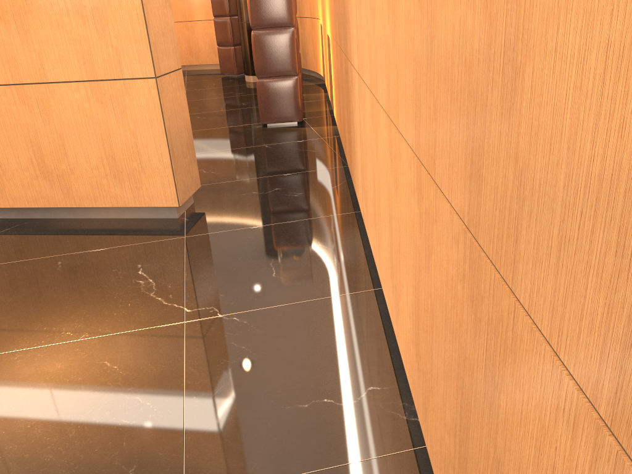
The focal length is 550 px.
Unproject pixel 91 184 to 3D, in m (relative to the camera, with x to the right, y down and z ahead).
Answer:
(-1.50, -0.35, 3.65)

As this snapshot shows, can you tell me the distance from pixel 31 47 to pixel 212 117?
136 inches

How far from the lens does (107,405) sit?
2033 mm

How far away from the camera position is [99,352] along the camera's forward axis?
2342mm

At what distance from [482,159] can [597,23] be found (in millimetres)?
382

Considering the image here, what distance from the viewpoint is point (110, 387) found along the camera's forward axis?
2123mm

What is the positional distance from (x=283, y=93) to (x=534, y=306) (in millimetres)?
5448

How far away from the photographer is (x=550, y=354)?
0.67 m

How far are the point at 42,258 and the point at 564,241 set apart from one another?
3.27 meters

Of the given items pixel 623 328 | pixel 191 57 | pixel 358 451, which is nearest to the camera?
pixel 623 328

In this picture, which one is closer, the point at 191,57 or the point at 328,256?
the point at 328,256

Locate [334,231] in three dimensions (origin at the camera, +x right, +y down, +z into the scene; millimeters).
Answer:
(115, -32, 3334)

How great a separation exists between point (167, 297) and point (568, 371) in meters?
2.34

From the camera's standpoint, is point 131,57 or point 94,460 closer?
point 94,460

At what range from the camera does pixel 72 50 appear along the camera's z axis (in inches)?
129

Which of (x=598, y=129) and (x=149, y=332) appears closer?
(x=598, y=129)

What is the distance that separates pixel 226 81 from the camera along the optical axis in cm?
948

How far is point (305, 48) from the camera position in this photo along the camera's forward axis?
9239 mm

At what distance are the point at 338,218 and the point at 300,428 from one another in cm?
184

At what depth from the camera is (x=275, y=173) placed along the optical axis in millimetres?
4474

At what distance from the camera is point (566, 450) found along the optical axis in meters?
0.65

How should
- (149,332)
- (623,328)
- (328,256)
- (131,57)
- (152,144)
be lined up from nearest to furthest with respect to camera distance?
(623,328) < (149,332) < (328,256) < (131,57) < (152,144)

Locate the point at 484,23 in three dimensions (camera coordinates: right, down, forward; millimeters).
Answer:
(255, -323, 826)
